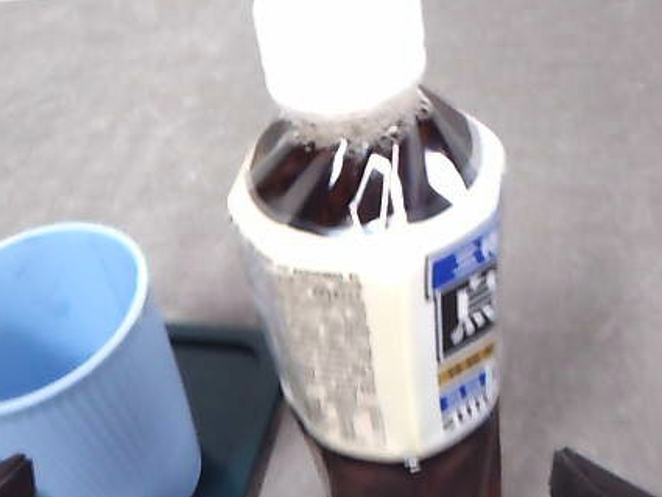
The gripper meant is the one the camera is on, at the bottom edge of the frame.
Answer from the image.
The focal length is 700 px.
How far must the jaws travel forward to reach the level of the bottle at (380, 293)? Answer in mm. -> 32 mm
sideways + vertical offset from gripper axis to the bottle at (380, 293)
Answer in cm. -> right: 1.8 cm / up: 2.2 cm
